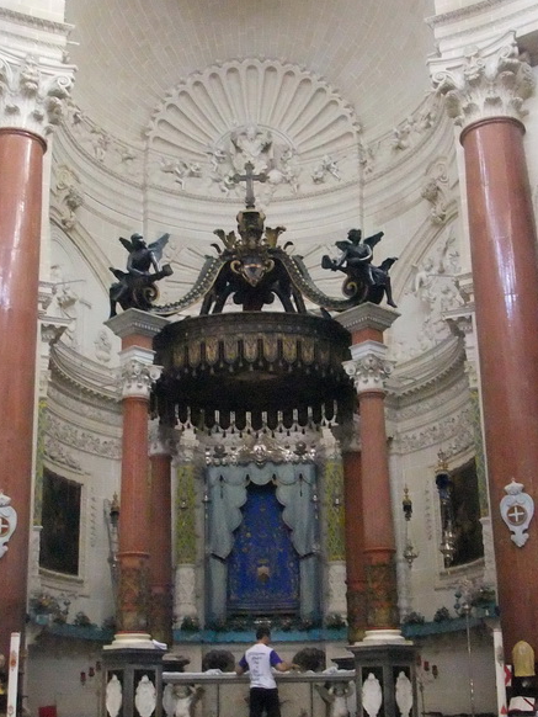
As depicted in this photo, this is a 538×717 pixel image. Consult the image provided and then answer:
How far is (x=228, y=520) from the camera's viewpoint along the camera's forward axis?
19587 millimetres

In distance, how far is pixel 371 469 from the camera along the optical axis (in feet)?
38.4

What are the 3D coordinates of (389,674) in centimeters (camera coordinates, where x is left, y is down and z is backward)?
(-127, 331, -1052)

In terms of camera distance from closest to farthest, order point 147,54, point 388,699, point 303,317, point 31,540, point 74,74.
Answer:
point 388,699
point 303,317
point 31,540
point 74,74
point 147,54

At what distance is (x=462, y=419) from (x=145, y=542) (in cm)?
800

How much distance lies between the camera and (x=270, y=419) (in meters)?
14.0

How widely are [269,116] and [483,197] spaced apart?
8348 mm

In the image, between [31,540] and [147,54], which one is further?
[147,54]

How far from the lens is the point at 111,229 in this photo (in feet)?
67.1

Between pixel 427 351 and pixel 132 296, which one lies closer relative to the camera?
pixel 132 296

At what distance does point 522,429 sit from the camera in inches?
550

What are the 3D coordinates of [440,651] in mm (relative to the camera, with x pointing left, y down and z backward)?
(-2917, 4979, -17130)

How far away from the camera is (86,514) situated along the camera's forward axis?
18206mm

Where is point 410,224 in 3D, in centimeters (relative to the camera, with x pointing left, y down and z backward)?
(-274, -257, -2006)

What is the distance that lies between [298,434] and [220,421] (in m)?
6.52

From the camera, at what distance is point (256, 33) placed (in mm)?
22238

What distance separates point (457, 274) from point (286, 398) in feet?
18.6

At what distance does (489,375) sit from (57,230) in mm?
8611

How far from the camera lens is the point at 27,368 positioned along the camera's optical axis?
1464cm

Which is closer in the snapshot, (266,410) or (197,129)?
(266,410)

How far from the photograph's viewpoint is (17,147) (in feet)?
51.7

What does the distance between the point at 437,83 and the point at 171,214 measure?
707 cm

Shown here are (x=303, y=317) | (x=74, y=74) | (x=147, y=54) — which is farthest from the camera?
(x=147, y=54)
